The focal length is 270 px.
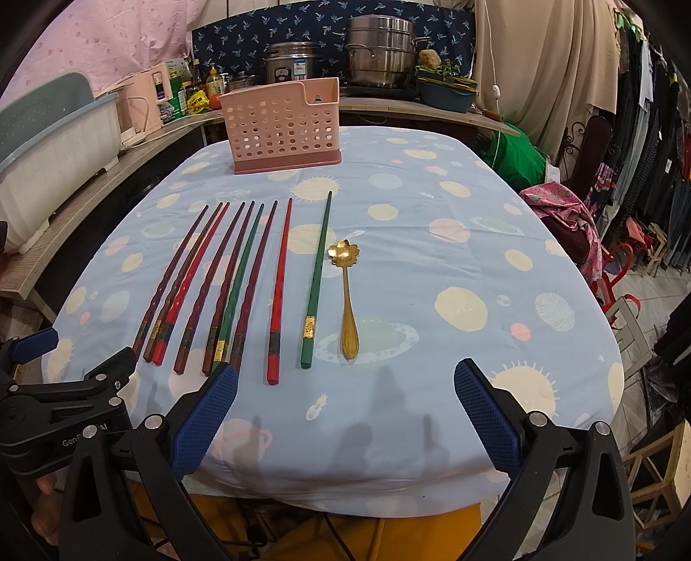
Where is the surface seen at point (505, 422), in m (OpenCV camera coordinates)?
(0.050, 0.042, 0.067)

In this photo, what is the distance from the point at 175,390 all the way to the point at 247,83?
1329mm

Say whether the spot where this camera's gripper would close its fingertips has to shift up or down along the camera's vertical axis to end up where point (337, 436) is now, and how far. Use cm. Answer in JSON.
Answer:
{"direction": "down", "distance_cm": 5.2}

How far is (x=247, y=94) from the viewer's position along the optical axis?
0.299 meters

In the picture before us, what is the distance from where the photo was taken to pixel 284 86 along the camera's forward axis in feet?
0.972

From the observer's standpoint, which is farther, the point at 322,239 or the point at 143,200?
the point at 143,200

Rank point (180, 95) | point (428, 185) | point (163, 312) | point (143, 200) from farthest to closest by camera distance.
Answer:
point (180, 95)
point (143, 200)
point (428, 185)
point (163, 312)

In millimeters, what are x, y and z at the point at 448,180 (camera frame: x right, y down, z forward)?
(155, -168, 367)

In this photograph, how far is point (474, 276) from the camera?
0.763 ft

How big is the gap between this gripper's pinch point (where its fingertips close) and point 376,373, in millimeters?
52

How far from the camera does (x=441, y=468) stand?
0.421ft

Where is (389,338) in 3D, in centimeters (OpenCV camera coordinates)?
(3.1, 3.6, 19.2)

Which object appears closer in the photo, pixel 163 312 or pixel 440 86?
pixel 163 312

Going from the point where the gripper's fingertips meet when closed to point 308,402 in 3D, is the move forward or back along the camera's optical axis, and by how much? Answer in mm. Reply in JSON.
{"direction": "forward", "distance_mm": 31}

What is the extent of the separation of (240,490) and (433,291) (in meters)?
0.214

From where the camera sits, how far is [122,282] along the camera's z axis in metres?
0.235

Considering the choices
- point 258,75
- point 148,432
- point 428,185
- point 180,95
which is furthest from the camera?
point 258,75

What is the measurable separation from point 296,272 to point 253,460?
6.38 inches

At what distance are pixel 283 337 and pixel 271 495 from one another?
0.378 feet

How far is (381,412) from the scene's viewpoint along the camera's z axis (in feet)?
0.509

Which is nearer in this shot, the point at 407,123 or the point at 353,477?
the point at 353,477

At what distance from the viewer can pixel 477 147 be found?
35.31 inches

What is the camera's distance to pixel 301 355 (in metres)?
0.184

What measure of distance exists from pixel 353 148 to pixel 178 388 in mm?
471

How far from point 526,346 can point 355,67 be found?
1085mm

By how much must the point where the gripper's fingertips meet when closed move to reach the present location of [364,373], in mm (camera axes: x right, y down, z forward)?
(11, 20, 45)

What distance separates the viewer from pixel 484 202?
32.9cm
